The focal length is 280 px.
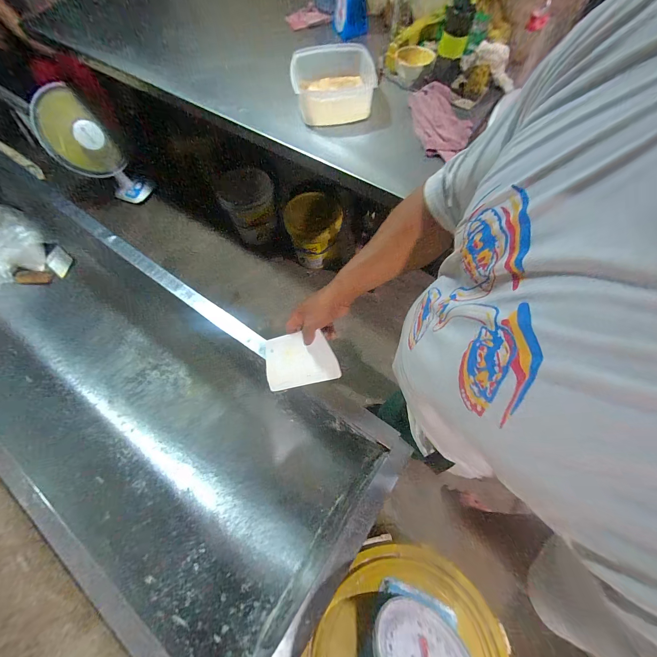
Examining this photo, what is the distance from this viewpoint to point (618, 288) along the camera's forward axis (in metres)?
0.148

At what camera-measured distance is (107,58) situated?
111.2 centimetres

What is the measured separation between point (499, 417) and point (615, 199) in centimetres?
14.8

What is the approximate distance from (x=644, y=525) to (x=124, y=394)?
3.565 feet

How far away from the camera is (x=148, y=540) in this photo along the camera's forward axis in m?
0.598

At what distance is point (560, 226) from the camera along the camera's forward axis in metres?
0.183

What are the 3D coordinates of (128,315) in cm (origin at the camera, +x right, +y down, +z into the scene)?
(-70.8, -4.6, 98.7)

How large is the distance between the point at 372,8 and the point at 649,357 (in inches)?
60.67

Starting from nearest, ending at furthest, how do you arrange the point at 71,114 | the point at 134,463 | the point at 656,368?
the point at 656,368, the point at 134,463, the point at 71,114

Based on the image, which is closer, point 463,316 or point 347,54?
point 463,316

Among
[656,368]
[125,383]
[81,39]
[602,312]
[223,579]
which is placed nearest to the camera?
[656,368]

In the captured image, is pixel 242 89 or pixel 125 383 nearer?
pixel 125 383

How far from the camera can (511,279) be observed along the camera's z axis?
215mm

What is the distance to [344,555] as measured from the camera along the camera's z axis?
1.573ft

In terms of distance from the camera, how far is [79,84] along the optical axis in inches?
56.67

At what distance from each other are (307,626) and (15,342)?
1.155 metres

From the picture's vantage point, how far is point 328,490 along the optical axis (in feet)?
2.526

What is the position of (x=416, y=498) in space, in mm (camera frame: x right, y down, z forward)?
(330, 639, 1045)

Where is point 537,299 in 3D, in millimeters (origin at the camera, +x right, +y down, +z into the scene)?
(142, -20, 189)

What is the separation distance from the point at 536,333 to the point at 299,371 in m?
0.415

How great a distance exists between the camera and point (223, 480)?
77.8 centimetres

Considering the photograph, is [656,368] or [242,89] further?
[242,89]

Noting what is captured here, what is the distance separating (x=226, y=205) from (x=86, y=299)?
76.5 centimetres
